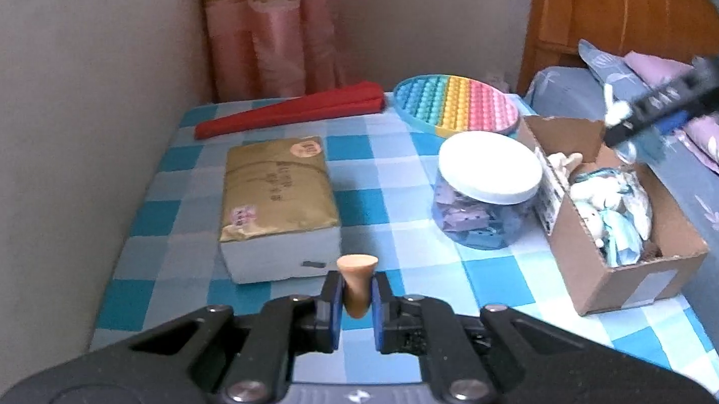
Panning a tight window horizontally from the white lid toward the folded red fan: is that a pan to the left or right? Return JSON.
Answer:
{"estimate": "left"}
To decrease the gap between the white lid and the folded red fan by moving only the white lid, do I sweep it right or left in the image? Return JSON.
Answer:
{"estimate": "left"}
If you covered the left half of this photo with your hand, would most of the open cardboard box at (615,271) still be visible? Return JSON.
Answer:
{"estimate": "yes"}
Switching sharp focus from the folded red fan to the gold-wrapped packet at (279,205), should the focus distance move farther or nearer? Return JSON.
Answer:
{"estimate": "nearer"}
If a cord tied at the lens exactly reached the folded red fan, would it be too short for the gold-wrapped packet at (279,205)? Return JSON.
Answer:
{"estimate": "no"}
